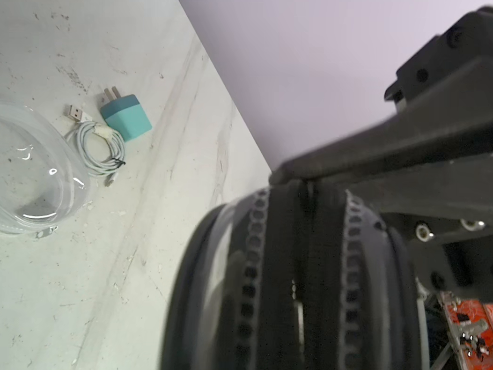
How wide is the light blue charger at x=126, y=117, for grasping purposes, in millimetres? Looks like 44 mm.
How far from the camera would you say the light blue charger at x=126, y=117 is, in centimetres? Roughly 37.3 cm.
